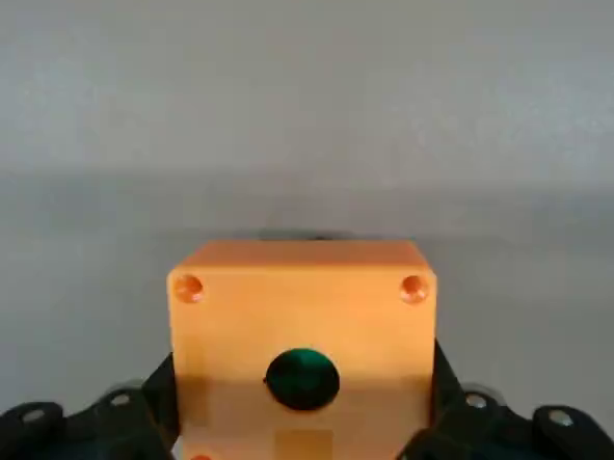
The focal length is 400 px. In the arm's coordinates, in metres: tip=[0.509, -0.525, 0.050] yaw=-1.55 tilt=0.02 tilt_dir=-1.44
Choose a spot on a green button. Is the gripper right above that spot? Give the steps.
Green button: at (303, 378)
Going straight down, the gripper lands at: (312, 347)
Error right in the image ≈ -0.002 m
Error up in the image ≈ 0.006 m (measured in the arm's xy plane; from this camera angle, the point appears below the landing spot)
Image right, in the arm's axes = (cos(yaw), sin(yaw)) = (cos(-1.55), sin(-1.55)) = (0.021, -1.000)
Image up, in the arm's axes = (-sin(yaw), cos(yaw)) = (1.000, 0.021)
Move = error right × image right + error up × image up = -0.002 × (0.021, -1.000) + 0.006 × (1.000, 0.021) = (0.006, 0.002) m
Goal = tip + move = (0.509, -0.525) + (0.006, 0.002) = (0.515, -0.523) m
Length of the move = √(0.006² + 0.002²) = 0.006 m
Lined up (within 0.02 m)? 0.006 < 0.02, so yes
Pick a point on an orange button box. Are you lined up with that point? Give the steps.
Orange button box: at (301, 325)
Going straight down, the gripper lands at: (312, 347)
Error right in the image ≈ -0.002 m
Error up in the image ≈ 0.023 m
Image right, in the arm's axes = (cos(yaw), sin(yaw)) = (cos(-1.55), sin(-1.55)) = (0.021, -1.000)
Image up, in the arm's axes = (-sin(yaw), cos(yaw)) = (1.000, 0.021)
Move = error right × image right + error up × image up = -0.002 × (0.021, -1.000) + 0.023 × (1.000, 0.021) = (0.023, 0.002) m
Goal = tip + move = (0.509, -0.525) + (0.023, 0.002) = (0.532, -0.523) m
Length of the move = √(0.023² + 0.002²) = 0.023 m
Lined up (within 0.02 m)? 0.023 ≥ 0.02, so no
